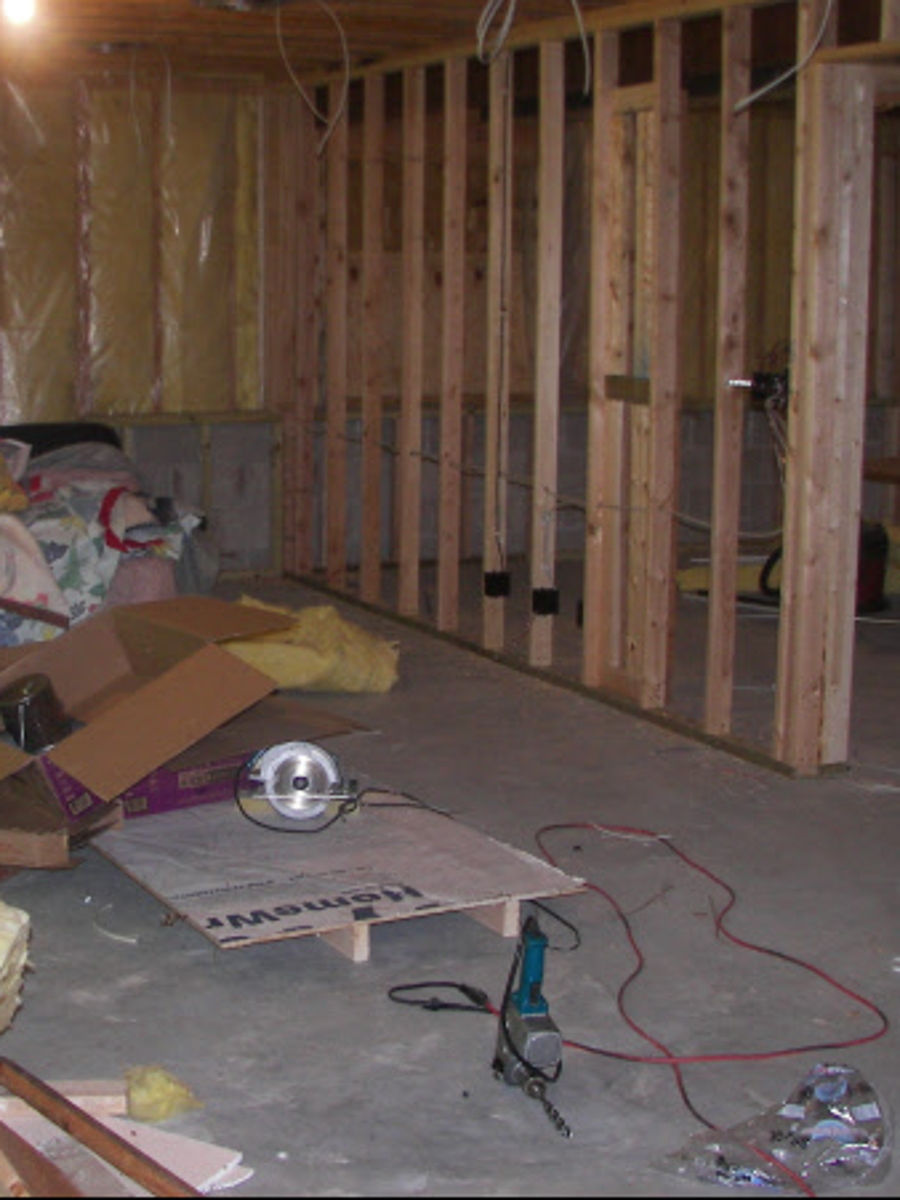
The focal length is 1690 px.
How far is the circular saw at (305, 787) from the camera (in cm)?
448.8
